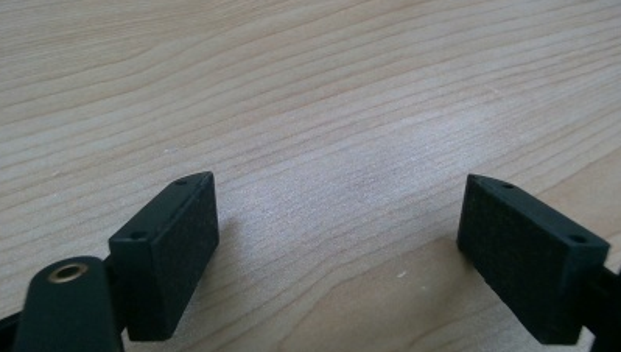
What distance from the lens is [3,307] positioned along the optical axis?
9.0cm

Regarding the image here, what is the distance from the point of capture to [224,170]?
11.5 cm

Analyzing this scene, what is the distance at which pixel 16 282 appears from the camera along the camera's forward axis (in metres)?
0.093

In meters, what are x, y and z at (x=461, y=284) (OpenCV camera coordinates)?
(0.045, 0.032, 0.100)

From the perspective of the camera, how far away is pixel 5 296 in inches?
3.57

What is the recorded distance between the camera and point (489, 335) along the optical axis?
0.094 m

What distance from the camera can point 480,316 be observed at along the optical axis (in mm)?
96

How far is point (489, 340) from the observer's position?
0.093 metres

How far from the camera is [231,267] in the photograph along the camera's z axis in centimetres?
10.0

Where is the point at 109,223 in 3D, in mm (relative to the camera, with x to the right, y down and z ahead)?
(-62, 15, 103)

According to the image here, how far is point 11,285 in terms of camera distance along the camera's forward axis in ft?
0.303
